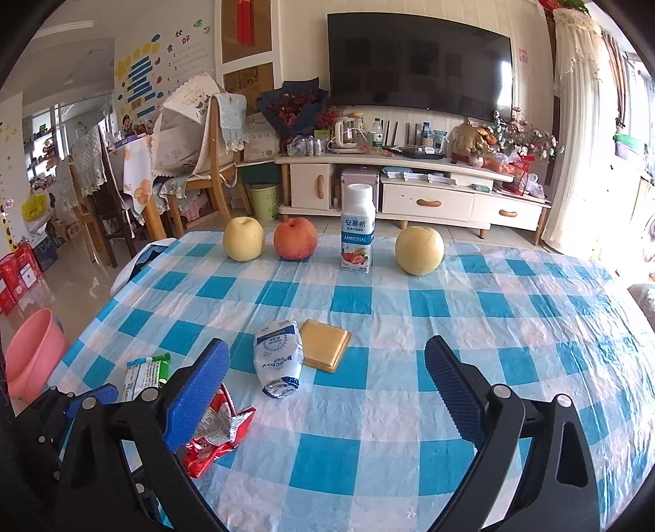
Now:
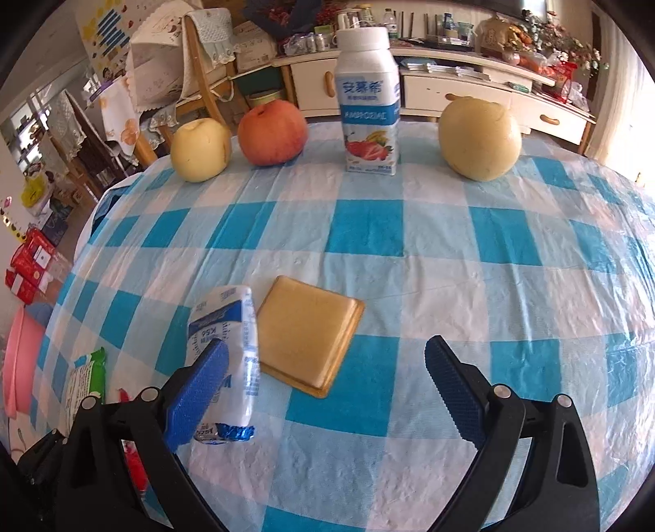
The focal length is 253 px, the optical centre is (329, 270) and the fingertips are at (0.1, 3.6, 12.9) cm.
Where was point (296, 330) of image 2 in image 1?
[319, 342]
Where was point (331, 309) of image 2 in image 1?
[335, 334]
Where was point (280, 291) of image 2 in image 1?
[309, 326]
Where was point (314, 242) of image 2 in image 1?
[324, 306]
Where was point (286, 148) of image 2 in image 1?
[305, 251]
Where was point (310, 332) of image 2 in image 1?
[326, 343]
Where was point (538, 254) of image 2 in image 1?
[448, 311]
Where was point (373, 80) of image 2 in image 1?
[361, 220]
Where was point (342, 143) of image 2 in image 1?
[338, 252]
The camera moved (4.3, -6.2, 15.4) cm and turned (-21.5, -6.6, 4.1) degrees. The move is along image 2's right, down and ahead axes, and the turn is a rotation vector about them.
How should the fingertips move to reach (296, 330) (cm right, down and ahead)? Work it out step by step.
Same point in image 1: (319, 342)
Lens distortion: small
With the camera's turn undone = (319, 342) rotated by (21.5, 6.6, -4.1) degrees = (350, 245)
Disparity in y = 245 - 330 = -85 px
Pixels from centre = 245 - 270 = -25 px
Depth = (focal length * move down - pixels from centre * move ahead) / disparity = (253 * (-6.2) - (-25) * 15.4) / (-85) = (-1568.6 - (-385)) / (-85) = -1183.6 / (-85) = 13.9 cm
Right of the camera = (x - centre x) * depth / focal length = (296 - 329) * 13.9 / 253 = -1.8 cm
Down from the camera = (y - centre y) * depth / focal length = (330 - 270) * 13.9 / 253 = 3.3 cm
From the fingertips = (right, down, depth) - fingertips = (-1.8, 3.3, 13.9) - (0.1, 3.6, 12.9) = (-1.9, -0.3, 1.0) cm
Between the fingers? maybe
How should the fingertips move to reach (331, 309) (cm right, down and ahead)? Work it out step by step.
Same point in image 1: (335, 334)
Lens distortion: small
With the camera's turn undone = (335, 334) rotated by (21.5, 6.6, -4.1) degrees = (365, 236)
Disparity in y = 236 - 309 = -73 px
Pixels from centre = 236 - 270 = -34 px
Depth = (focal length * move down - pixels from centre * move ahead) / disparity = (253 * (-6.2) - (-34) * 15.4) / (-73) = (-1568.6 - (-523.6)) / (-73) = -1045 / (-73) = 14.3 cm
Right of the camera = (x - centre x) * depth / focal length = (331 - 329) * 14.3 / 253 = 0.1 cm
Down from the camera = (y - centre y) * depth / focal length = (309 - 270) * 14.3 / 253 = 2.2 cm
From the fingertips = (right, down, depth) - fingertips = (0.1, 2.2, 14.3) - (0.1, 3.6, 12.9) = (0.0, -1.4, 1.4) cm
Between the fingers? no
